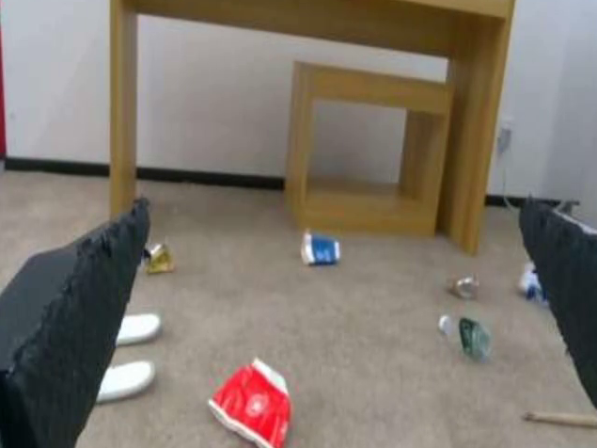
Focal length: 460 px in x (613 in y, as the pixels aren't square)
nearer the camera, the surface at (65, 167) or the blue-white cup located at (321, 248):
the blue-white cup located at (321, 248)
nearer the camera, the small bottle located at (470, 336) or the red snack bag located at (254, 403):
the red snack bag
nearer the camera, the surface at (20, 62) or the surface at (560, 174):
the surface at (20, 62)
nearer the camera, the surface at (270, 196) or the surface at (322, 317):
the surface at (322, 317)
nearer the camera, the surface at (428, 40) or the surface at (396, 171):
the surface at (428, 40)
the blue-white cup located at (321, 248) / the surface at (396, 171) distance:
0.92 m
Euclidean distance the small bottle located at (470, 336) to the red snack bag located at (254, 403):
0.57 m
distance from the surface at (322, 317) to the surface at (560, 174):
1.91 m
